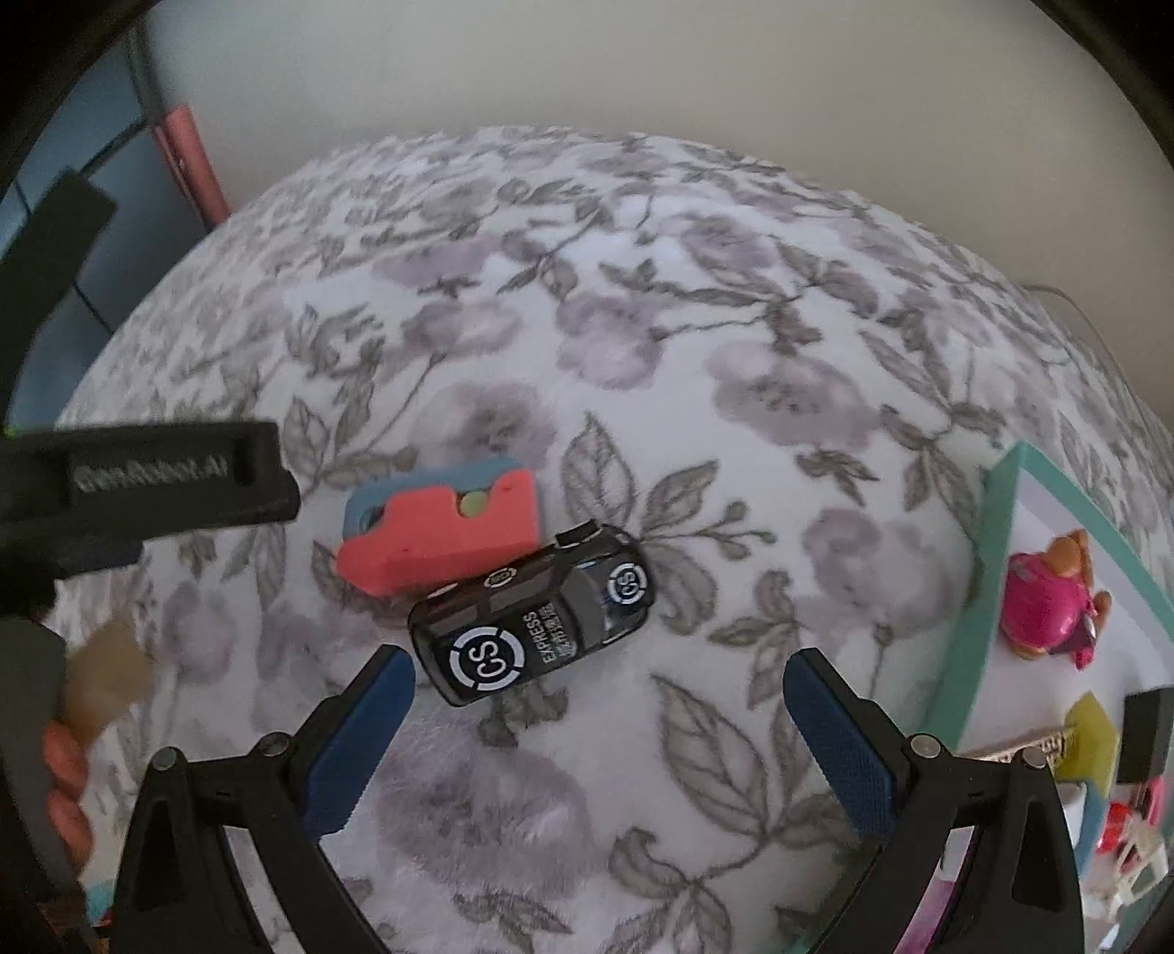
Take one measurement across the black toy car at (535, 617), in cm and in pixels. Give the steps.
Actual span ≈ 3.2 cm
Endpoints: (510, 563), (560, 668)
Span in the image = √((560 − 510)² + (668 − 563)²) = 116 px
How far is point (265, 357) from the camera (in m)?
0.211
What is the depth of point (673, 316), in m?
0.196
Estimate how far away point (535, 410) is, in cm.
17.6
